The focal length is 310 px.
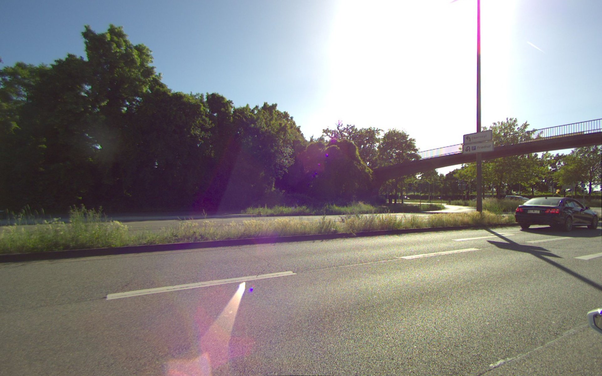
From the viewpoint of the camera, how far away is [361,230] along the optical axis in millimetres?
11426

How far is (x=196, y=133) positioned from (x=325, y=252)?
819 inches

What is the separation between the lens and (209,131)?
28.4 m

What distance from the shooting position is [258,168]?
29.7 meters

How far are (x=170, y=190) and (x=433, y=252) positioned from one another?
22882 mm

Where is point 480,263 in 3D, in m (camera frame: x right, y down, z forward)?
(4.00, 1.59, 6.97)

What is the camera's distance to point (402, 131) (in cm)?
4680

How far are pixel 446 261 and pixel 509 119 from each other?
38918 mm

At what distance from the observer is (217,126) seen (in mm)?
32196

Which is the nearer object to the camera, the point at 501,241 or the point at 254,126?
the point at 501,241

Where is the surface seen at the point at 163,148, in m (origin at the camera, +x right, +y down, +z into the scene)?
(-10.72, -3.08, 23.73)

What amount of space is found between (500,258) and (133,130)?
2499cm

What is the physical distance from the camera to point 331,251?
8455 mm

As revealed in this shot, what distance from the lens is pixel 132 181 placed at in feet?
76.3

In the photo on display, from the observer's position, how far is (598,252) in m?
8.37

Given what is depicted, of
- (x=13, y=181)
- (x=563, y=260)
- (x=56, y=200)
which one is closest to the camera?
(x=563, y=260)

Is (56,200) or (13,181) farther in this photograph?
(56,200)

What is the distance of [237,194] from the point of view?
30110mm

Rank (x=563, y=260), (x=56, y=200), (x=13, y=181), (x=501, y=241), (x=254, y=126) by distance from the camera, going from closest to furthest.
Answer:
(x=563, y=260) → (x=501, y=241) → (x=13, y=181) → (x=56, y=200) → (x=254, y=126)

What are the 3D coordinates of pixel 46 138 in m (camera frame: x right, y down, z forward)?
(-19.37, -3.80, 23.30)

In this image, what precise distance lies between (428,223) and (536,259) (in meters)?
6.11

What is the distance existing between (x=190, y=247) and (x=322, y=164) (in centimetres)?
2750
